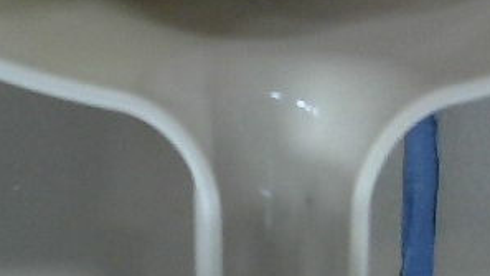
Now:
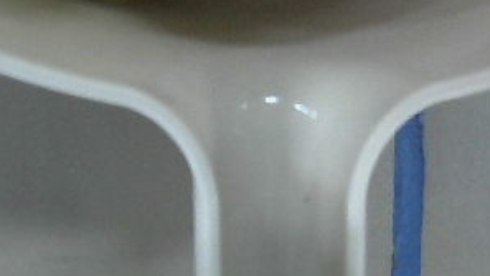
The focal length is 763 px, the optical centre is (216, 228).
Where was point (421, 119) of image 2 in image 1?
[435, 113]
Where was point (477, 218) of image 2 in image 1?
out of view
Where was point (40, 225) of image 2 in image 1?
out of view
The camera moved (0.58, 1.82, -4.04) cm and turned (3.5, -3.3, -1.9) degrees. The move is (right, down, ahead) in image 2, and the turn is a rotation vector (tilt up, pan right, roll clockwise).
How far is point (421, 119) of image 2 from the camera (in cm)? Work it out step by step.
In image 1: (435, 113)
Lens distortion: small
With the camera's turn undone = (435, 113) rotated by (-3.5, 3.3, 1.9) degrees = (485, 167)
Shift in x = 485 - 421 = 64 px
Pixels from centre = 485 - 216 = 269 px
Depth = (focal length * move right - pixels from centre * move ahead) / shift = (763 * 0.58 - 269 * (-4.04)) / 64 = (442.54 - (-1086.76)) / 64 = 1529.3 / 64 = 23.9 cm
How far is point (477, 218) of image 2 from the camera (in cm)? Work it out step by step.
In image 1: out of view, so can't triangulate
Depth ~ 25.2 cm
